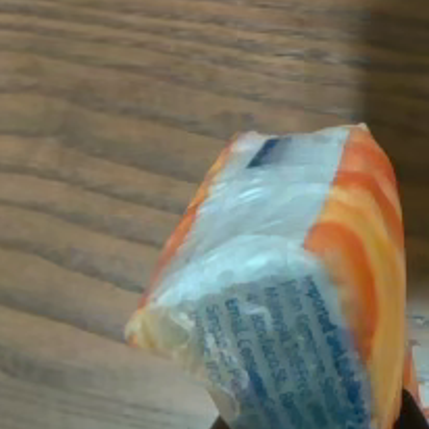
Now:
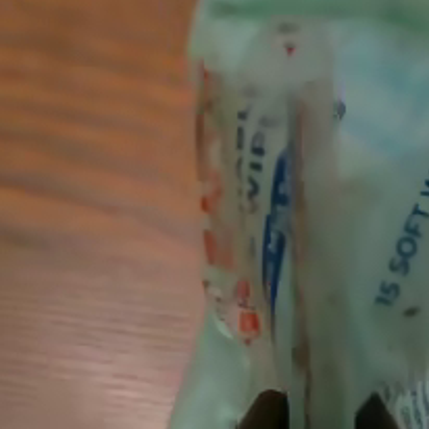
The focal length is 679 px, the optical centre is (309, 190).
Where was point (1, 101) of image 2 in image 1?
[5, 204]
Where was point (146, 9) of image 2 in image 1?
[166, 84]
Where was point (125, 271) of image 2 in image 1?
[150, 422]
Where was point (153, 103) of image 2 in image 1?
[177, 207]
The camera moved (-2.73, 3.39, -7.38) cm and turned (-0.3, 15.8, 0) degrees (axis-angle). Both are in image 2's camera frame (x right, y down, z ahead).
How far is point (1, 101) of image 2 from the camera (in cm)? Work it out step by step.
Match in image 1: (5, 204)
Lens distortion: small
Corrected for the turn = (5, 204) rotated by (0.3, -15.8, 0) degrees = (-259, 203)
Disparity in x = -259 - 1 = -260 px
Pixels from centre = -259 - 309 = -568 px
Depth = (focal length · move right - pixels from centre · move ahead) / disparity = (679 · (-2.73) - (-568) · (-7.38)) / (-260) = (-1853.67 - 4191.84) / (-260) = -6045.51 / (-260) = 23.3 cm
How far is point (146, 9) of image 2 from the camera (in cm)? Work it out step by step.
Match in image 1: (166, 84)
Lens distortion: small
Corrected for the turn = (166, 84) rotated by (0.3, -15.8, 0) degrees = (-48, 69)
Disparity in x = -48 - 146 = -194 px
Pixels from centre = -48 - 309 = -357 px
Depth = (focal length · move right - pixels from centre · move ahead) / disparity = (679 · (-2.73) - (-357) · (-7.38)) / (-194) = (-1853.67 - 2634.66) / (-194) = -4488.33 / (-194) = 23.1 cm
